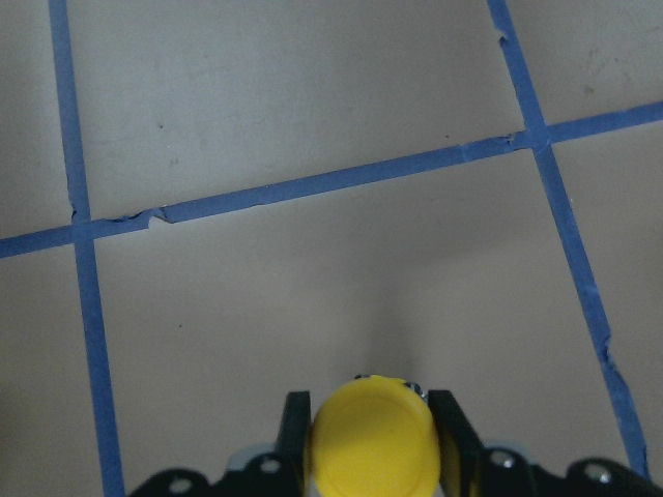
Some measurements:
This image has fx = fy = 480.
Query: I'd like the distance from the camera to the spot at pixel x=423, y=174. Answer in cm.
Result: 24.7 cm
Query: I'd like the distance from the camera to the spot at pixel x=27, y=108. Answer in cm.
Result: 26.5 cm
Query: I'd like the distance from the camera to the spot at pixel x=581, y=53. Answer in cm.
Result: 25.6 cm
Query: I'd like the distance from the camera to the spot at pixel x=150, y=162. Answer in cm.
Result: 25.6 cm
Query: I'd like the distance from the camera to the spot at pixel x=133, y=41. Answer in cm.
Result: 27.0 cm
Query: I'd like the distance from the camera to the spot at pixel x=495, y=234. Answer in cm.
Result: 24.0 cm
